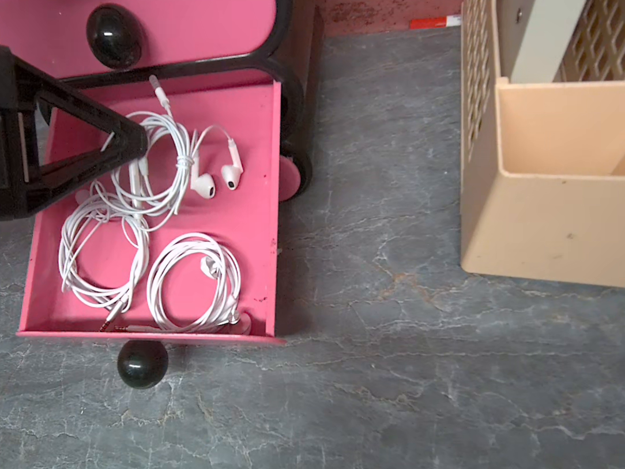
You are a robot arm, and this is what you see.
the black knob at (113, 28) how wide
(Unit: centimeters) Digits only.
2.9
